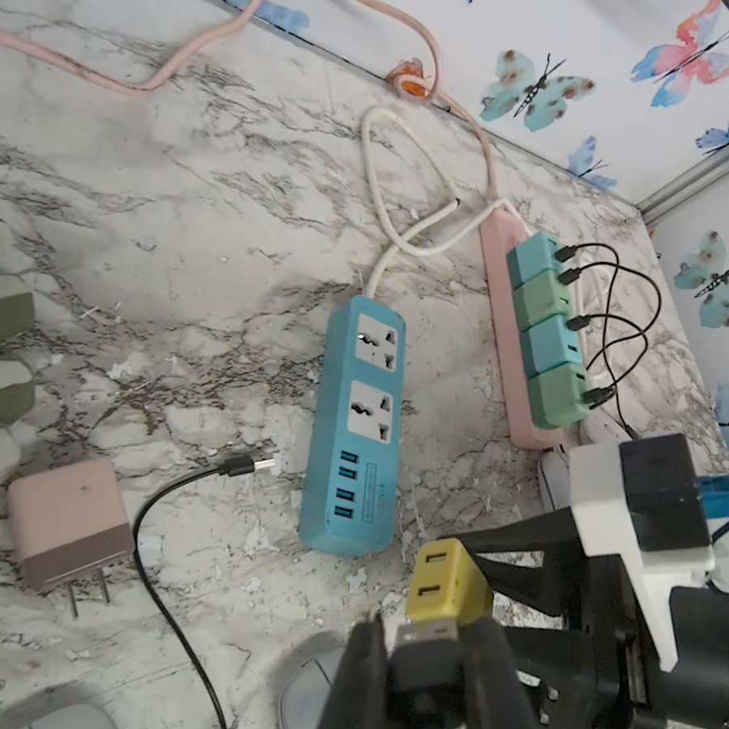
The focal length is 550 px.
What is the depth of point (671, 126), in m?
0.778
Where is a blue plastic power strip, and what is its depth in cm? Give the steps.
Position in the image: (350, 473)
Edges: (343, 553), (377, 303)
Apparent span = sqrt((377 - 343)^2 + (553 - 303)^2) = 252 px
Real span ≈ 15.8 cm
Distance = focal length * real span / apparent span = 550 * 15.8 / 252 = 34.5 cm
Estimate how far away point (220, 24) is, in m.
0.452
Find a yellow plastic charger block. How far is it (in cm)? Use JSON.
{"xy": [448, 588], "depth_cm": 26.1}
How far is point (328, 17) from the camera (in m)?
0.525
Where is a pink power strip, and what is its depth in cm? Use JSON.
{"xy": [503, 231], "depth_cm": 55.3}
